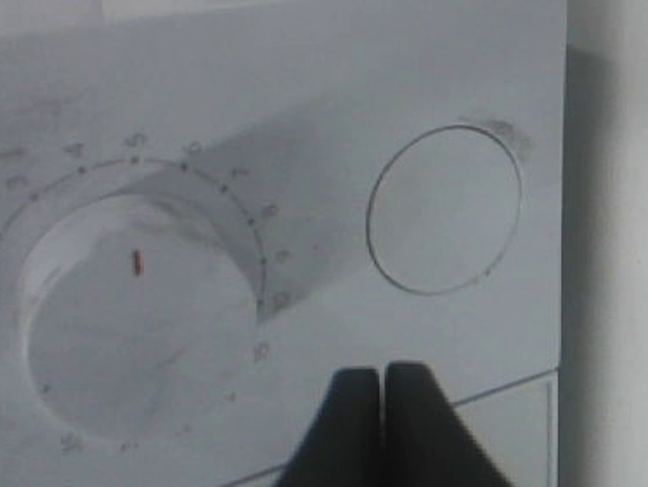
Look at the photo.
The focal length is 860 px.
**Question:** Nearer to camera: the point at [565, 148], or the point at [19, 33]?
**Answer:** The point at [19, 33] is closer.

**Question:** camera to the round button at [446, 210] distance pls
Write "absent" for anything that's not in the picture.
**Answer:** 17.1 cm from the camera.

